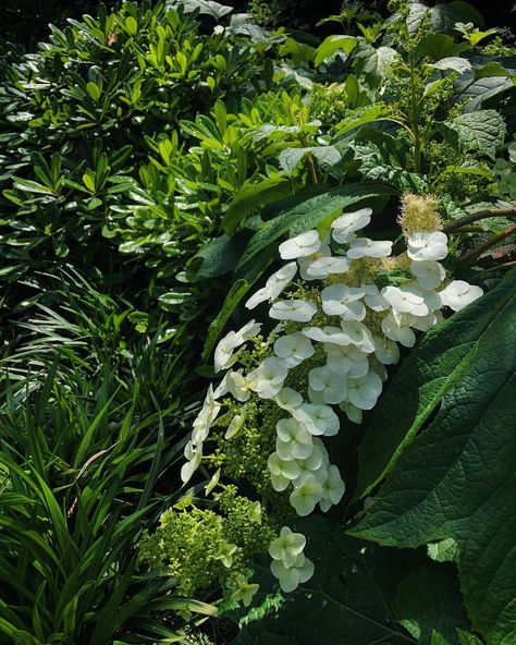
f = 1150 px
- How far apart are the hydrangea leaf at pixel <309, 215> and the spot at <492, 499> in real space, point to point in millimeters? Leave out the unit.
= 234
- How far does the camera sit from the hydrangea leaf at pixel <309, 215> in millimeters? Leave out the unit.
= 756
- does the camera sit more than 600 millimeters from the spot at <305, 523>
(Y/N)
= Y
- What distance separates the spot at <473, 528> from the camera in millimeters? Leave out the unit.
= 618
- Roughly how far is the spot at <494, 504> from the spot at <305, 523> in the actual scene in millimeters? Leave out the unit.
= 169
